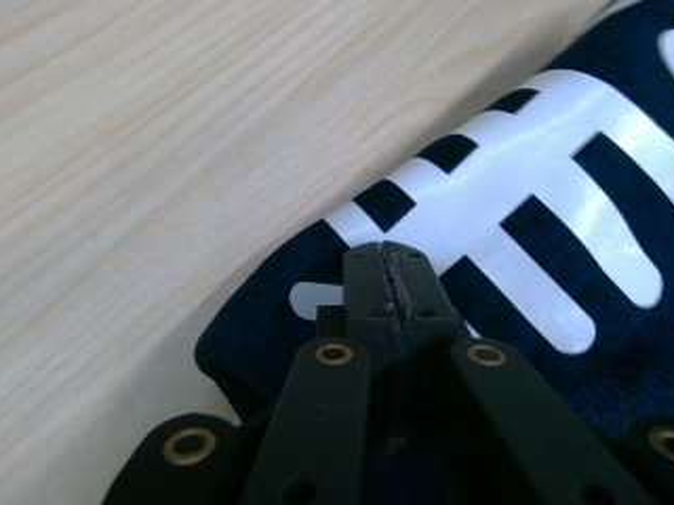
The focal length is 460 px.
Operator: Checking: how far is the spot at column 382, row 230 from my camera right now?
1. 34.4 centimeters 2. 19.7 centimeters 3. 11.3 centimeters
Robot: 3
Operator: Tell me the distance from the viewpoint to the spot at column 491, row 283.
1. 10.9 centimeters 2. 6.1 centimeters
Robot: 1
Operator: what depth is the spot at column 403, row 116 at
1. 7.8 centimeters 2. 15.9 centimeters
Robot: 2
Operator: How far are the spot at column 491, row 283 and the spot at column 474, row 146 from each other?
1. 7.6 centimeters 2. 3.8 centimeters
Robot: 2
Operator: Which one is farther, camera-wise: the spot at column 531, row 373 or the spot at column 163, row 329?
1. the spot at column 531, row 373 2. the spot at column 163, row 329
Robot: 2
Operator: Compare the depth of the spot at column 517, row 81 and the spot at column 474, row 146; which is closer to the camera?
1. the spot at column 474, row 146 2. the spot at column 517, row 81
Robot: 1
